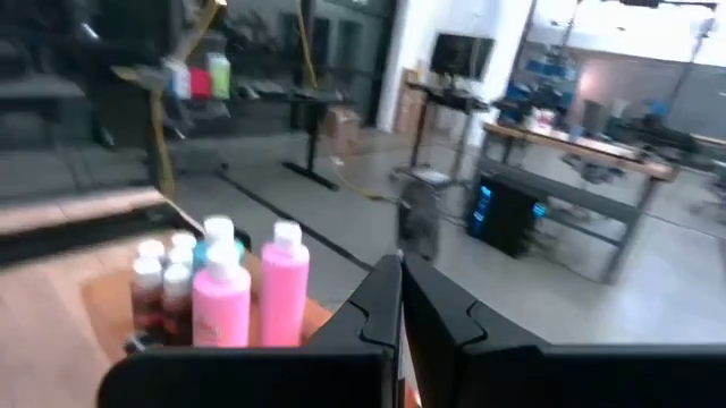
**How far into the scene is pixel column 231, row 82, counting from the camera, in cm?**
228 centimeters

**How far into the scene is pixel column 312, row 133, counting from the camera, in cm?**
326 centimeters

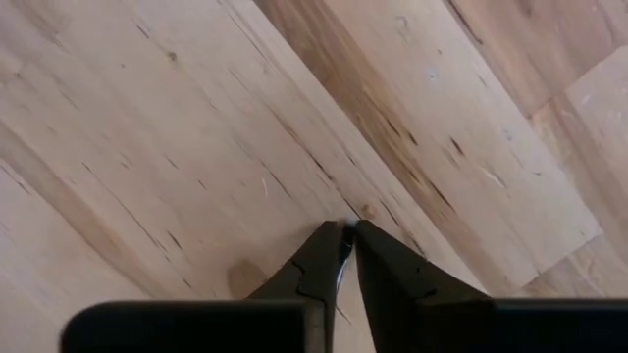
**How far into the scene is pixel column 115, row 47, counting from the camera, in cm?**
8 centimeters

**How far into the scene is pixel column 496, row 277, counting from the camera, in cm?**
10 centimeters

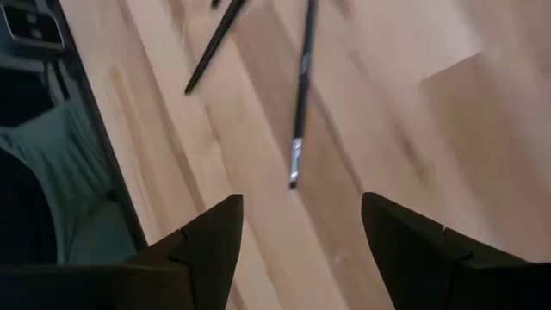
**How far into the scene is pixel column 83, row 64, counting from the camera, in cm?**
31 centimeters

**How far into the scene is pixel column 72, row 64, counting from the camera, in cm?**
31 centimeters

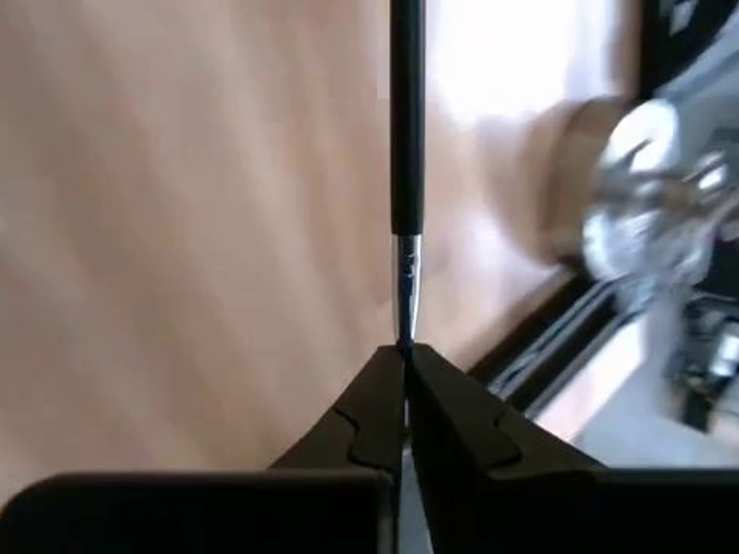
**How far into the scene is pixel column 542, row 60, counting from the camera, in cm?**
32 centimeters

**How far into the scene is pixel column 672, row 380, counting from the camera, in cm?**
343 centimeters

